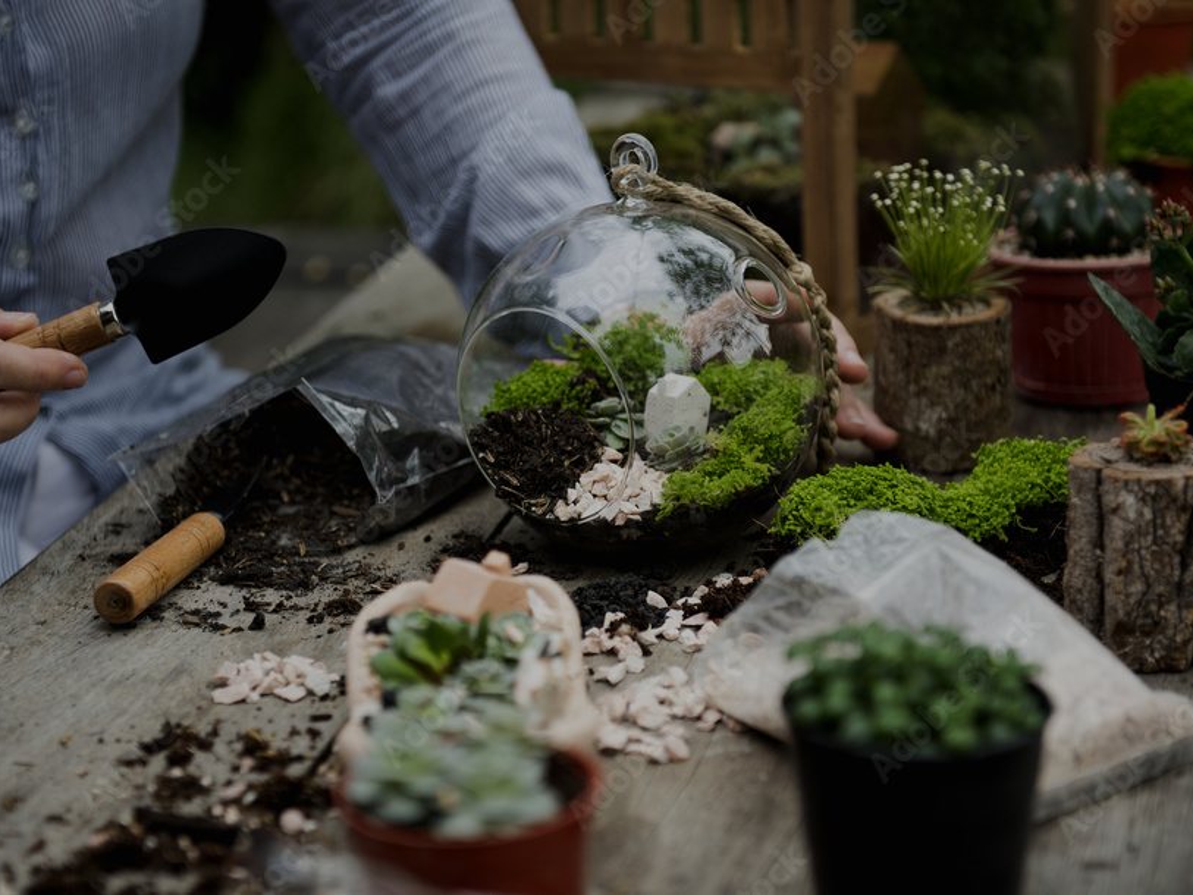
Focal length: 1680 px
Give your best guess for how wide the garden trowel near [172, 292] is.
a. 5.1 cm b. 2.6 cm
a. 5.1 cm
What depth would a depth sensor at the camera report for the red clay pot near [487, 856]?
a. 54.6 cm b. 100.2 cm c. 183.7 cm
a. 54.6 cm
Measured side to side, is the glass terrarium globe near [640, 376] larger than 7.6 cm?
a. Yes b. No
a. Yes
